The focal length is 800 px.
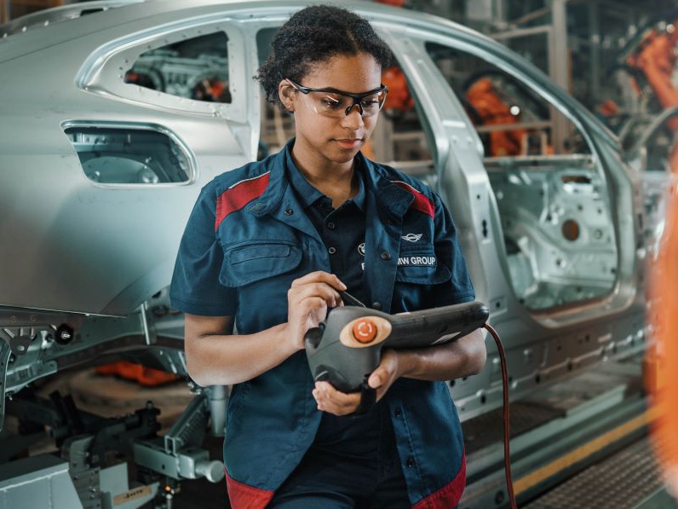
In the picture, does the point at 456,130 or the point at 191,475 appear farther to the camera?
the point at 456,130

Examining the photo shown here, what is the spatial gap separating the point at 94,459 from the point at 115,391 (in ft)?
8.60

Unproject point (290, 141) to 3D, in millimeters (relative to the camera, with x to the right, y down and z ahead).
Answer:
(-103, -242, 1715)

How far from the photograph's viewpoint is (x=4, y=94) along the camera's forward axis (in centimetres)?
203

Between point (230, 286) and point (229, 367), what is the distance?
0.16m

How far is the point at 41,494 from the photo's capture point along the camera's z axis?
2.15 meters

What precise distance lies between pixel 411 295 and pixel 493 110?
899cm

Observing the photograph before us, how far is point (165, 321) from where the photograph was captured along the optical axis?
232 cm

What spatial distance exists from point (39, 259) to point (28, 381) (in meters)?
0.39

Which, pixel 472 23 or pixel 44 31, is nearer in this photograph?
pixel 44 31

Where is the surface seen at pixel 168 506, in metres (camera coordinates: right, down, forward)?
(-0.57, 0.84, 2.73)

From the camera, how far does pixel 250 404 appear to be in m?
1.54

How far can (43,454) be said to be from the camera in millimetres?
2294

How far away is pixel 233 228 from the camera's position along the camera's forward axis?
59.9 inches

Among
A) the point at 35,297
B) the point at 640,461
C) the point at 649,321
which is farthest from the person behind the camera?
the point at 649,321

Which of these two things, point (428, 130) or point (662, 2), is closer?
point (428, 130)

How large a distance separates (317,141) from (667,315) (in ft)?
2.44

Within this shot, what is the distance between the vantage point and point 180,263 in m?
1.59

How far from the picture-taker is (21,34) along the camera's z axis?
7.66 ft

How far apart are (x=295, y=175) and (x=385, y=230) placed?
0.21 metres

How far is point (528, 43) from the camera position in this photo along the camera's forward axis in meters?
15.6

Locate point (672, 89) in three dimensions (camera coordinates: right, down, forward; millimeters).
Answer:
(4510, -2235, 10601)

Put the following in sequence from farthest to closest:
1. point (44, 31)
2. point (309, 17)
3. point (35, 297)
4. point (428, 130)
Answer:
point (428, 130)
point (44, 31)
point (35, 297)
point (309, 17)
